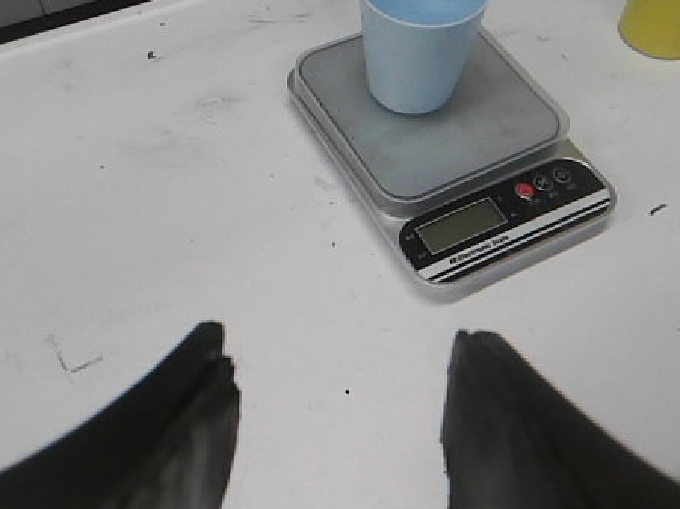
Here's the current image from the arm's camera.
Distance of the spot at pixel [372, 80] from the lens?
1. 0.300 meters
2. 0.195 meters
3. 0.462 meters
3
Determine the distance from the spot at pixel [642, 37] to the spot at pixel [384, 189].
1. 0.502 meters
2. 0.949 meters
3. 1.793 meters
4. 0.266 meters
4
What is the distance between the camera and the spot at pixel [209, 222]?
1. 0.242 meters
2. 0.469 meters
3. 0.908 meters
4. 0.125 meters
2
Work out whether the spot at pixel [642, 37] or the spot at pixel [144, 311] is the more distant one.
1. the spot at pixel [642, 37]
2. the spot at pixel [144, 311]
1
Let me know the depth of the spot at pixel [183, 331].
1. 0.428 meters
2. 0.212 meters
3. 0.105 meters
1
